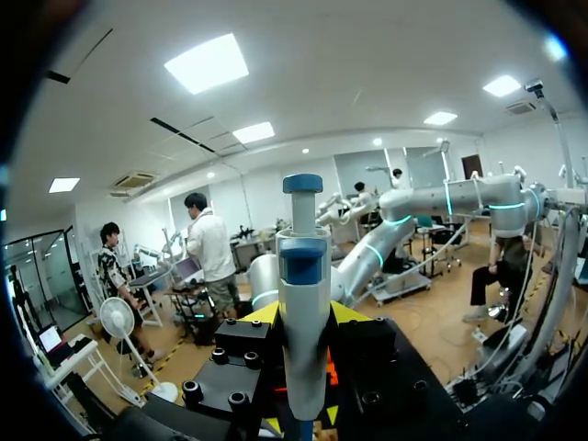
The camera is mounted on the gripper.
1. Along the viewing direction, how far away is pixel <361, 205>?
Approximately 1.7 metres.
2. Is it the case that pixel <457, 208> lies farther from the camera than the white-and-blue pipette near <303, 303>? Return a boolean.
True
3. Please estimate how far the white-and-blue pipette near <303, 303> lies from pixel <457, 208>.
About 0.6 metres, straight-line.
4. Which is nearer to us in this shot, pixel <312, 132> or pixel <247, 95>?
Pixel <247, 95> is nearer the lens.
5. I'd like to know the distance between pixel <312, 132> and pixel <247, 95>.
Approximately 2.0 metres.
